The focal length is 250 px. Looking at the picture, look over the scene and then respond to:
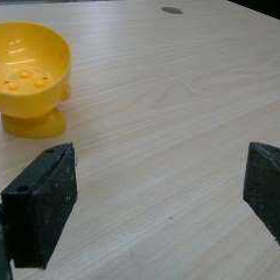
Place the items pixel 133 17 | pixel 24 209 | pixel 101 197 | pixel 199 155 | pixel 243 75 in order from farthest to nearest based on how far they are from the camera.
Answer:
pixel 133 17, pixel 243 75, pixel 199 155, pixel 101 197, pixel 24 209

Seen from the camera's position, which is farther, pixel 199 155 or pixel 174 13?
pixel 174 13

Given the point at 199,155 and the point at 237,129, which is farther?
the point at 237,129

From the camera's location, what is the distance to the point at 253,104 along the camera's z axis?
0.955 ft

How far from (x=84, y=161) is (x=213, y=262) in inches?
4.35

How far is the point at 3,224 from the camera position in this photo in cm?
6.5

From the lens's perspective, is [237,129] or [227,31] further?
[227,31]

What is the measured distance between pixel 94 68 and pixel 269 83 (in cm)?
23.4

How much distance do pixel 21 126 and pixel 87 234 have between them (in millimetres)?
101

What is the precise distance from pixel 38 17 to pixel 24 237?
42.2 cm

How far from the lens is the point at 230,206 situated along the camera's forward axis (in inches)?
7.06

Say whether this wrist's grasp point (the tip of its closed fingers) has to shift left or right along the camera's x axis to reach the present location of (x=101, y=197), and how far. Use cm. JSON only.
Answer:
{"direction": "left", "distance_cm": 3.6}

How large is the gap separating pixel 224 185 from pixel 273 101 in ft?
0.55

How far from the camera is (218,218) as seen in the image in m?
0.17

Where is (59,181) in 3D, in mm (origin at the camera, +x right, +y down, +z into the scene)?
(-26, 13, 82)

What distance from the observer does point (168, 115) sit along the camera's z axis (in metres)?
0.25

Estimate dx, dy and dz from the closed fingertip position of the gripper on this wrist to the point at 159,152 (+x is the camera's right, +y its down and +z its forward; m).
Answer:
(0.006, 0.003, 0.097)

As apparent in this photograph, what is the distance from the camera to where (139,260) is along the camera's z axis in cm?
14.2

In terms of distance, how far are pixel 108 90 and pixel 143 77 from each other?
0.06m

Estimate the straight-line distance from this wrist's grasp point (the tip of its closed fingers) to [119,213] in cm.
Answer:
6.7

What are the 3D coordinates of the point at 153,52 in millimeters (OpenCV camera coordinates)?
(19, -123, 359)

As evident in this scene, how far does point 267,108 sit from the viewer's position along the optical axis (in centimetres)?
28.8

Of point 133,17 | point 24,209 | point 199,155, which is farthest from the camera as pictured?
point 133,17

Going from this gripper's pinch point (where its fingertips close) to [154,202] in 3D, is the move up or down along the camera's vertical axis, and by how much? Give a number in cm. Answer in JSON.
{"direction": "down", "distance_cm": 3.5}

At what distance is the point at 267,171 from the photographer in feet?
0.28

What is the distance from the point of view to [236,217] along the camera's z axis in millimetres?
173

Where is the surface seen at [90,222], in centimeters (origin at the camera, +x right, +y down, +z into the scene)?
(-3.0, 5.1, 15.6)
